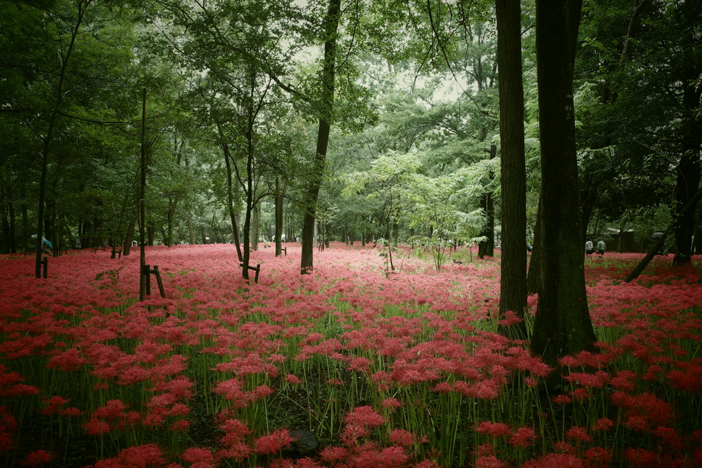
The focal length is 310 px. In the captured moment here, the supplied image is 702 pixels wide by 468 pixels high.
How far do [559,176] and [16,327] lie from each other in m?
6.12

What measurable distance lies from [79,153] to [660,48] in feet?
57.1

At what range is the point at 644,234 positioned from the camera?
82.8 ft

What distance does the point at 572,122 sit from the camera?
130 inches

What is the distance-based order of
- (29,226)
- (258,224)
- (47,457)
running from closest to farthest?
(47,457) < (258,224) < (29,226)

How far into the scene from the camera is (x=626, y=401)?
83.5 inches

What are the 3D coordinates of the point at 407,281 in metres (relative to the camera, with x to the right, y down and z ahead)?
(1.51, 1.26, 8.16)

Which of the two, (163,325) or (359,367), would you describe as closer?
(359,367)

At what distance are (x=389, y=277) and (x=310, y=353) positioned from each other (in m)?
6.05

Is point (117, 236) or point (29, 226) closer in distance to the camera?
point (117, 236)

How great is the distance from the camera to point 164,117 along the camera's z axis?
738 cm

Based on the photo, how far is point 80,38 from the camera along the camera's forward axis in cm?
922

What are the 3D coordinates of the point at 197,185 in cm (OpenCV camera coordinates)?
(-658, -208, 1309)

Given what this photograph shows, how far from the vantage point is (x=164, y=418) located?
8.34 feet

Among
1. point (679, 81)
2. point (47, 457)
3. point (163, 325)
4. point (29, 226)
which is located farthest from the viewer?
point (29, 226)

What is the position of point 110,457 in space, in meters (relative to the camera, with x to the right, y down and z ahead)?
(-1.90, 1.76, 2.42)

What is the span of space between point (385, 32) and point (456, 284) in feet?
20.9

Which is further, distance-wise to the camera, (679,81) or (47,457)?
(679,81)

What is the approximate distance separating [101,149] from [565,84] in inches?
499

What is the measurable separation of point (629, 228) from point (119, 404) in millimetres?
40862

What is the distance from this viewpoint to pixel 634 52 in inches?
414

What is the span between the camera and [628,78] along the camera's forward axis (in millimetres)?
8359

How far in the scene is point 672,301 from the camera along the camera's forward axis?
14.8 feet
